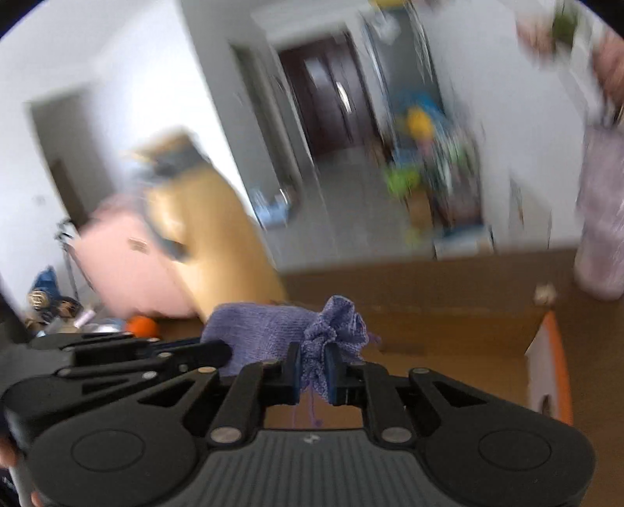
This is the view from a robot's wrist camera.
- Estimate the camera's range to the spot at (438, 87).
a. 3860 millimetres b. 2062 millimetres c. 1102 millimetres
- b
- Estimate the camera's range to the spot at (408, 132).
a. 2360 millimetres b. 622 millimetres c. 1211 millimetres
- a
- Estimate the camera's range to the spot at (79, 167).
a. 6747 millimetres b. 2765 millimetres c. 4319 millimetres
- b
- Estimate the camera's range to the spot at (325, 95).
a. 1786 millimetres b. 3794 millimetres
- b
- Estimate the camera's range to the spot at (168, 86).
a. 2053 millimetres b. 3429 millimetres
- a
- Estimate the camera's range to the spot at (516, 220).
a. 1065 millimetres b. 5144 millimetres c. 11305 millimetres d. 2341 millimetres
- a
